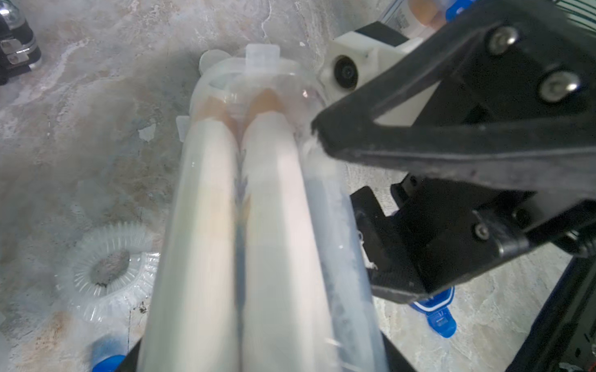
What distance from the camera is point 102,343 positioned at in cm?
18.5

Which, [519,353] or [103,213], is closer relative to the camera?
[103,213]

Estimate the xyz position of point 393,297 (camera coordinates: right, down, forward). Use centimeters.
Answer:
(5.0, 5.7, 16.0)

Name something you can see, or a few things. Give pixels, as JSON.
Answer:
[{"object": "toiletry kit", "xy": [253, 229]}]

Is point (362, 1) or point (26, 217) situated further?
point (362, 1)

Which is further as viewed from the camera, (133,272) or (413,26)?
(413,26)

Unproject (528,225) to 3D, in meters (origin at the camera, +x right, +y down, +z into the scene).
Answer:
(0.091, 0.015, 0.125)

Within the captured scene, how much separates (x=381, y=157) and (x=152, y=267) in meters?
0.211

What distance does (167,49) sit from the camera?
0.285 metres

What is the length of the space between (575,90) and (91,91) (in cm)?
31.2

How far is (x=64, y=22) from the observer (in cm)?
24.0

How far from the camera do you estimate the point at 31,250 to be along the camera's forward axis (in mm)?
180

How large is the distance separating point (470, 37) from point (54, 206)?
273 millimetres

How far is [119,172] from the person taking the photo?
0.737ft

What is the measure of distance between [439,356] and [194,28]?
44.1 cm

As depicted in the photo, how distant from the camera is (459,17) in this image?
8.7cm

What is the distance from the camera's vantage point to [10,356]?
0.520ft

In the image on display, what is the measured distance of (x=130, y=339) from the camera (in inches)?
7.65
